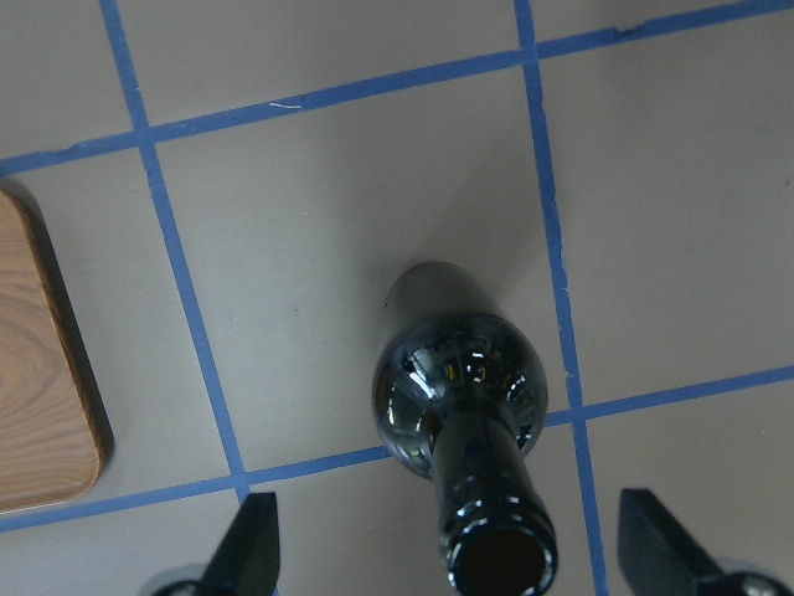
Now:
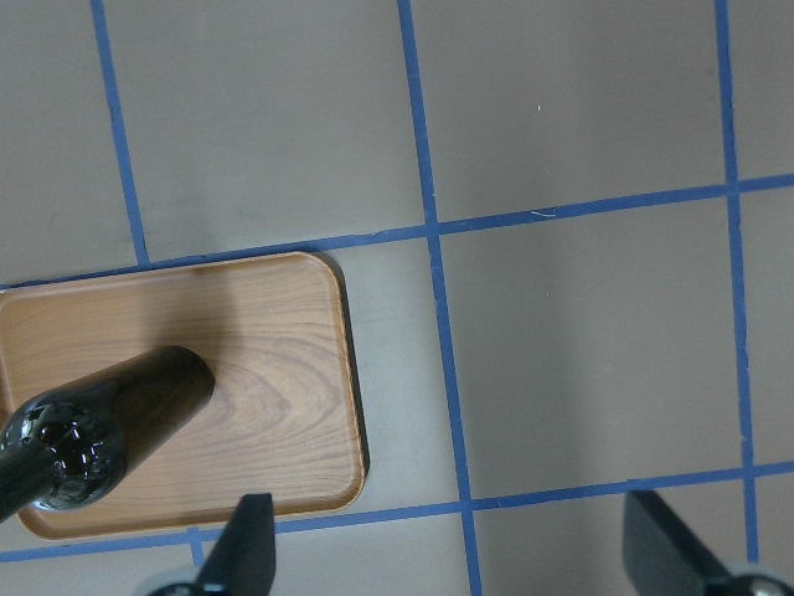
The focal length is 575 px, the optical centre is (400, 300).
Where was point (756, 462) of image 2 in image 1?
[585, 402]
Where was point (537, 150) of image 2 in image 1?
[267, 17]
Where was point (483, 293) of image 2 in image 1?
[222, 216]
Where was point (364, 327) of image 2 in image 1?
[76, 270]
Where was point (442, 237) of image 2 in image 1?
[158, 146]
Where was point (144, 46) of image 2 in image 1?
out of view
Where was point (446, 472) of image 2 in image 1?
[209, 443]
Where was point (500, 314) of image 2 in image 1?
[248, 242]
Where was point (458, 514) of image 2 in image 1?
[232, 491]
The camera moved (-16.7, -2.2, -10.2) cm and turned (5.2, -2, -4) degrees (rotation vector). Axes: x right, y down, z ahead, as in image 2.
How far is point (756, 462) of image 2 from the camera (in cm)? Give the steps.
Match in image 1: (585, 402)
Lens distortion: small
Corrected for the turn = (585, 402) rotated by (-5.2, 2, 4) degrees = (602, 472)
Disparity in x = 602 − 756 = -154 px
Pixels from centre = 602 − 400 = 202 px
Depth = (focal length × move right − pixels from centre × move ahead) / disparity = (575 × (-16.7) − 202 × (-10.2)) / (-154) = (-9602.5 − (-2060.4)) / (-154) = -7542.1 / (-154) = 49.0 cm
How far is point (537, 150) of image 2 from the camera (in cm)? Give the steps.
Match in image 1: (267, 17)
Lens distortion: small
Corrected for the turn = (267, 17) rotated by (-5.2, 2, 4) degrees = (310, 73)
Disparity in x = 310 − 537 = -227 px
Pixels from centre = 310 − 400 = -90 px
Depth = (focal length × move right − pixels from centre × move ahead) / disparity = (575 × (-16.7) − (-90) × (-10.2)) / (-227) = (-9602.5 − 918) / (-227) = -10520.5 / (-227) = 46.3 cm
